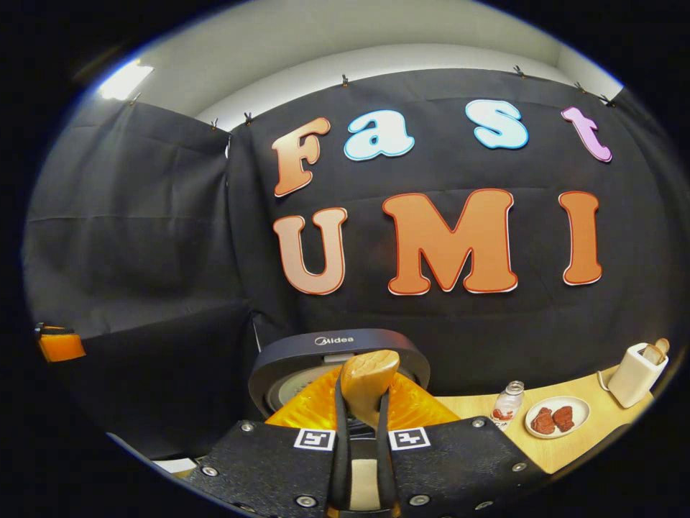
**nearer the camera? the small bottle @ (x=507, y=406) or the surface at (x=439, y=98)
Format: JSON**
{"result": "small bottle @ (x=507, y=406)"}

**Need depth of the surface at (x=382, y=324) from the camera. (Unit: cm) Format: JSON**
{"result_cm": 67.3}

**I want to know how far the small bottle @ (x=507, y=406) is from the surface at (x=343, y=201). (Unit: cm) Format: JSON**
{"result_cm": 76.2}

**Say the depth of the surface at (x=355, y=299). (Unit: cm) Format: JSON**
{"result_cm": 71.0}

